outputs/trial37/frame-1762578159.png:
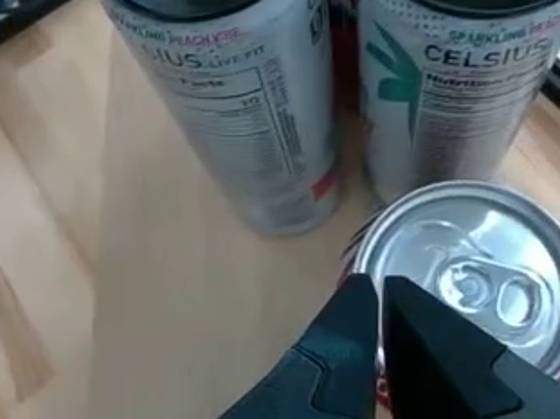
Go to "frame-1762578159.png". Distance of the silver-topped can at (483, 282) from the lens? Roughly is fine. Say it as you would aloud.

Thirteen centimetres.

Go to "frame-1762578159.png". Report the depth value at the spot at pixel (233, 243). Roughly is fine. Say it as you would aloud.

Twenty-eight centimetres.

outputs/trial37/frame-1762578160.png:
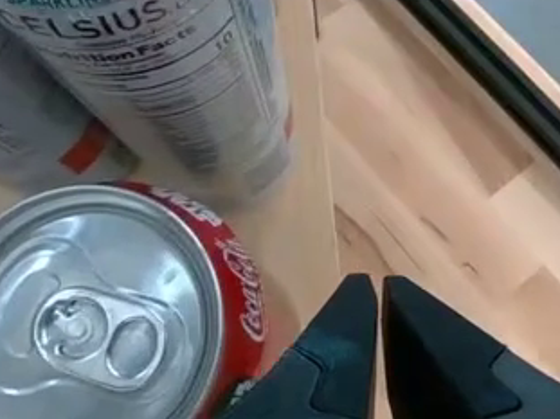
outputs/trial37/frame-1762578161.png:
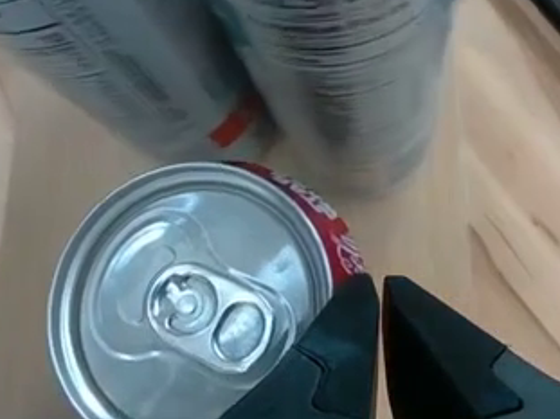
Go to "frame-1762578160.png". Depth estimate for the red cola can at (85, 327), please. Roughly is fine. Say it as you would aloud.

Eleven centimetres.

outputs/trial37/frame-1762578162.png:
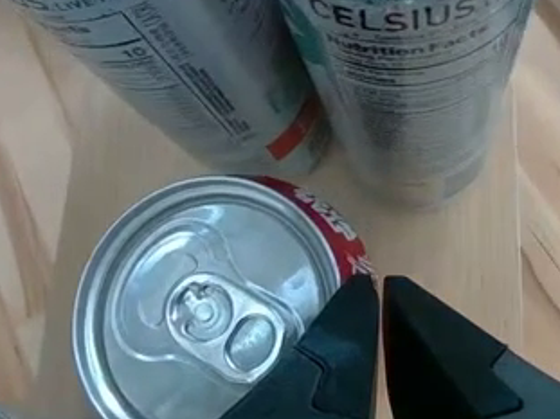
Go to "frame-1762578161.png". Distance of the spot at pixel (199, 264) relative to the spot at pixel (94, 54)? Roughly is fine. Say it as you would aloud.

Six centimetres.

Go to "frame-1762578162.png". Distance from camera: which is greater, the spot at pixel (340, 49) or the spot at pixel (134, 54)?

The spot at pixel (134, 54).

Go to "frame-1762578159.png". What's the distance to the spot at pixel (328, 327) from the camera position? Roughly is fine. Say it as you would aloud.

Eight centimetres.

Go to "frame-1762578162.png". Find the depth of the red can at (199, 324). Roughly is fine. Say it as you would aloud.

Thirteen centimetres.

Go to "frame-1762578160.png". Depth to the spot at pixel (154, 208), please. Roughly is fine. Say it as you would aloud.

Eleven centimetres.

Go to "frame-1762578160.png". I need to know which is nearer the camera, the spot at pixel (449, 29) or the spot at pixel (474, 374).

The spot at pixel (474, 374).

